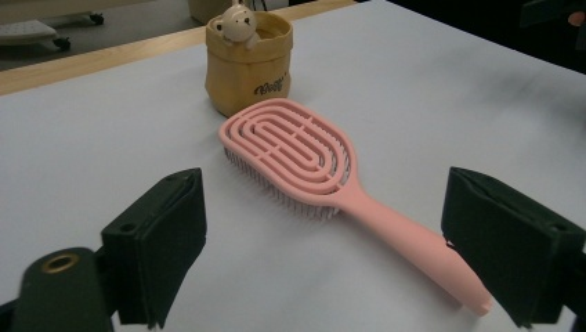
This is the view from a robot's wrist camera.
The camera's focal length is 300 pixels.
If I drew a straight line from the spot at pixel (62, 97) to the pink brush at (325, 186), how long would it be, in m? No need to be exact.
I get 0.28 m.
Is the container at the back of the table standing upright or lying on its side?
The container is standing upright.
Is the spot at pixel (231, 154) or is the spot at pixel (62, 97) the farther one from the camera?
That's the spot at pixel (62, 97).
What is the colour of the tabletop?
White
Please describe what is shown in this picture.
A pink hairbrush lies on a white table in front of a yellowish-brown container decorated with a small animal figure, with dark gripper fingers visible in the foreground.
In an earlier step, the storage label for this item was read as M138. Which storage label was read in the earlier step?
M138
